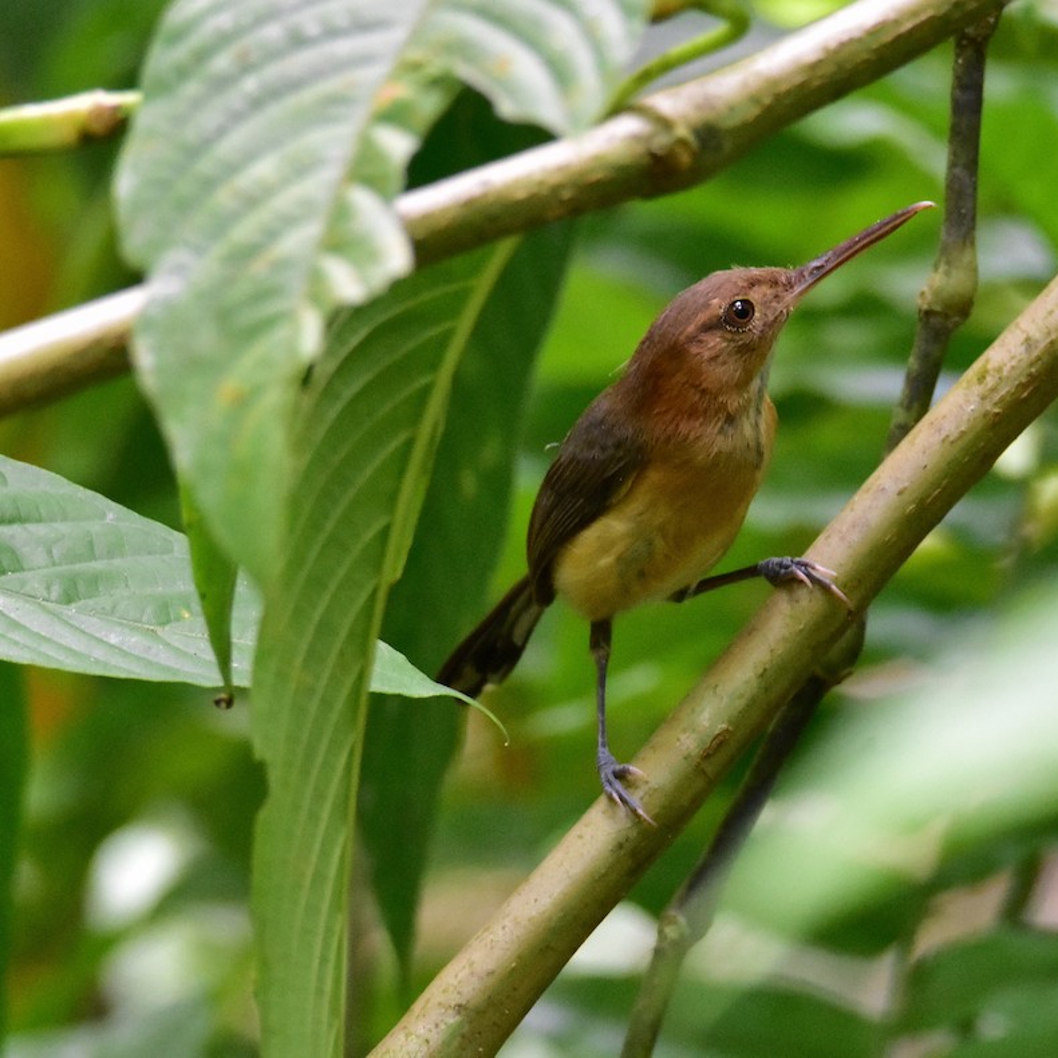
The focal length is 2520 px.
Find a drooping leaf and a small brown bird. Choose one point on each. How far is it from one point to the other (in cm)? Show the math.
Drooping leaf: at (453, 535), depth ≈ 39.1 cm
Small brown bird: at (658, 478), depth ≈ 49.7 cm
Offset across the image ≈ 2.8 cm
Depth offset = 49.7 − 39.1 = 10.6 cm
Straight-line distance = √(offset across the image² + depth offset²) = √(2.8² + 10.6²) = 11.0 cm
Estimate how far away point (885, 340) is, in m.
0.505
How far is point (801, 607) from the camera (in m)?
0.323
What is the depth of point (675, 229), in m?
0.550
